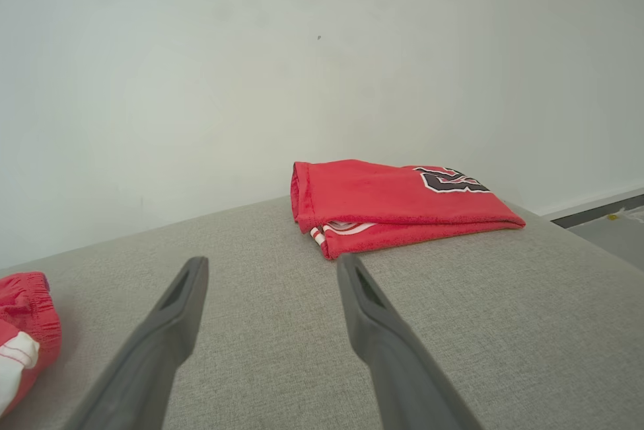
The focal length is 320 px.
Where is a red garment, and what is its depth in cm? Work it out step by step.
Pixel: (367, 206)
Endpoints: (292, 211), (502, 202)
Size in pixels = sqrt((502 - 292)**2 + (211 - 202)**2) = 210 px
Actual size ~ 21.6 cm
Distance = focal length * actual size / size in pixels = 320 * 21.6 / 210 = 32.9 cm
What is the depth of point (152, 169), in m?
0.59
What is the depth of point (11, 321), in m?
0.25
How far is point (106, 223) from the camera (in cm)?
62.4
